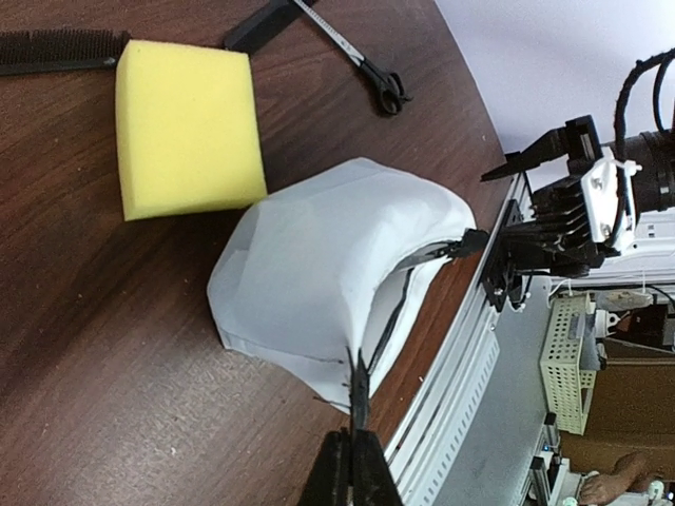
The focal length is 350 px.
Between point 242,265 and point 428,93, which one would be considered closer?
point 242,265

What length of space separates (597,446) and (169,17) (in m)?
2.99

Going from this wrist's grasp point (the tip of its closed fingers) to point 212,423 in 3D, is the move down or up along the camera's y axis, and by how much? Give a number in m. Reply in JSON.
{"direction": "down", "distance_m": 0.036}

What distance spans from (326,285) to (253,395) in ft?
0.39

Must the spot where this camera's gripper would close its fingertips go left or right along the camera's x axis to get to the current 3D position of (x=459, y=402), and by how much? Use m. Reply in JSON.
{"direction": "right", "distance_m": 0.125}

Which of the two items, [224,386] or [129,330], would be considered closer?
[129,330]

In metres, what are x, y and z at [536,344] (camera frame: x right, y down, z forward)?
(0.361, 0.154, 0.601)

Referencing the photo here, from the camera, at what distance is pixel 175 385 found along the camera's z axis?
163 millimetres

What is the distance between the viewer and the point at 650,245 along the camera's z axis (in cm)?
32.2

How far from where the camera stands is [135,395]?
147mm

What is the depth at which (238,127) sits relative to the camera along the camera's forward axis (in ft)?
0.55

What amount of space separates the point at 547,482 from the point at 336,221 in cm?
88.0

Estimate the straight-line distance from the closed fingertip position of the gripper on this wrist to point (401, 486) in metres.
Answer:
0.26

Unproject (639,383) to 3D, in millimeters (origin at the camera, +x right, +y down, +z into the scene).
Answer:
(2283, 935, 2014)

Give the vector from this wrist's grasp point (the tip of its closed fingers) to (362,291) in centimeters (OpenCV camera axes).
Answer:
(0.4, -4.4, 2.1)

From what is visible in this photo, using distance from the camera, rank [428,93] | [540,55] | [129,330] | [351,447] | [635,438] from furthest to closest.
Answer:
[635,438], [540,55], [428,93], [129,330], [351,447]

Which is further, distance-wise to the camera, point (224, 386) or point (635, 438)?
point (635, 438)

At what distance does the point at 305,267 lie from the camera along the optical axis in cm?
12.0

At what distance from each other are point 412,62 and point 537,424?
0.71m

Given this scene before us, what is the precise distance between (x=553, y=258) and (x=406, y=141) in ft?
0.86

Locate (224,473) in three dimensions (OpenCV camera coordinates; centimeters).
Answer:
(-7.2, 12.3, 17.5)

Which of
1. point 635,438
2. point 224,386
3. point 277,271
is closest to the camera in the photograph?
point 277,271

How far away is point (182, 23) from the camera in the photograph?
170 millimetres

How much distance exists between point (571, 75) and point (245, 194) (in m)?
0.56

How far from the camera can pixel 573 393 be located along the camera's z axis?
1.964 ft

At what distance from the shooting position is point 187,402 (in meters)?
0.17

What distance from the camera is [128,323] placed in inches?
5.86
